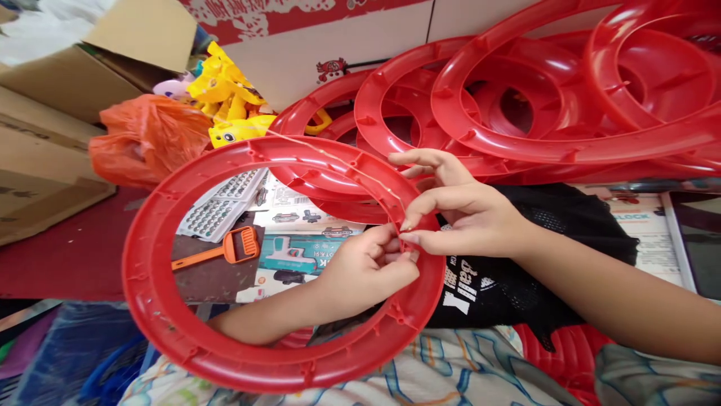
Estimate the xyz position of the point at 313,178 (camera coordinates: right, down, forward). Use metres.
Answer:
(-0.074, -0.047, 0.259)

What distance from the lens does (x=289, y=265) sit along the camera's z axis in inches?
10.80

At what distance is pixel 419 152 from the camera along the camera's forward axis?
135 mm

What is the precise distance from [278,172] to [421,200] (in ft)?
0.783

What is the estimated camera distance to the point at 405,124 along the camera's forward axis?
0.359 meters

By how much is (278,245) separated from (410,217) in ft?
0.809

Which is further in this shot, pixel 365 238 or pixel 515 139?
pixel 515 139

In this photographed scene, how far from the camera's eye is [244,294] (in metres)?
0.268

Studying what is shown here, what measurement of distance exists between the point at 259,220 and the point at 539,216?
15.58 inches

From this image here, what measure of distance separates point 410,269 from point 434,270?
0.035m

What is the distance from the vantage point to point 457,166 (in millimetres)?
136

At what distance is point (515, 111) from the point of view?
0.327 meters

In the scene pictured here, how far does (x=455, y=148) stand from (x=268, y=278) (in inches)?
14.33

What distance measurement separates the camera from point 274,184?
1.141ft

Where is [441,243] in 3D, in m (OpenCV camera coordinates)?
(0.052, 0.036, 0.125)

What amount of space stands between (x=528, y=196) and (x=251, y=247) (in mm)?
388

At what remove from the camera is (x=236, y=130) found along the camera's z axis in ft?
1.058

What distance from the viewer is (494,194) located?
0.125 m

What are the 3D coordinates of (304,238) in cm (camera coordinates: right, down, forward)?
(-9.8, 7.5, 29.1)
